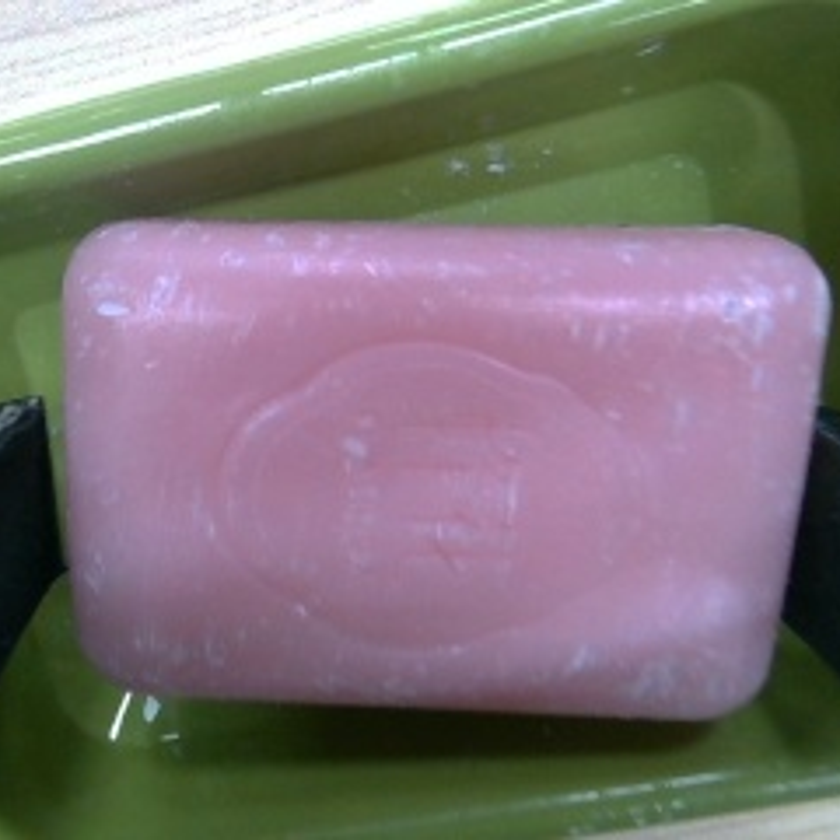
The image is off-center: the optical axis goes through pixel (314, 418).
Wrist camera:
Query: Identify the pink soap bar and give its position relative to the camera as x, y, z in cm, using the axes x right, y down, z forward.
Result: (1.1, 0.2, 6.9)
